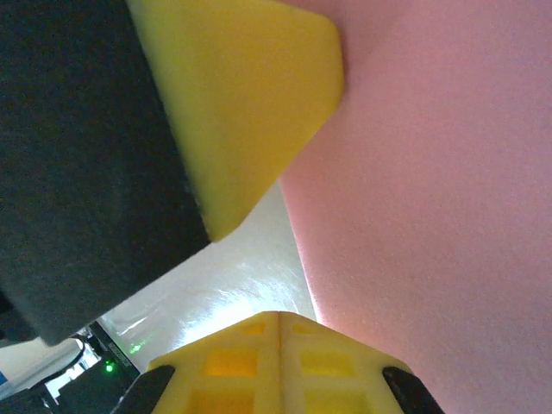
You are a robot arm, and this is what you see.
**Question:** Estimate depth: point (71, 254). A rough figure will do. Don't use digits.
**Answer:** forty-five millimetres

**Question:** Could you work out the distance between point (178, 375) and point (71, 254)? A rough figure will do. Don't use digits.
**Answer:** thirty millimetres

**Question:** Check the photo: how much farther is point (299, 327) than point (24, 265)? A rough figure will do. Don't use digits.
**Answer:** thirty-eight millimetres

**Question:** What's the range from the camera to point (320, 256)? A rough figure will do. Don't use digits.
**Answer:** ninety-three millimetres

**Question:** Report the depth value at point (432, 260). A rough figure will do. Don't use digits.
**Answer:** seventy millimetres

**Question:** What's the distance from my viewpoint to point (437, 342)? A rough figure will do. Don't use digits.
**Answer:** seventy-eight millimetres

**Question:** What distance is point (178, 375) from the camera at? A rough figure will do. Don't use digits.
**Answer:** sixty millimetres

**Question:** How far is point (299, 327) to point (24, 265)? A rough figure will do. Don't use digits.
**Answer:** fifty-eight millimetres

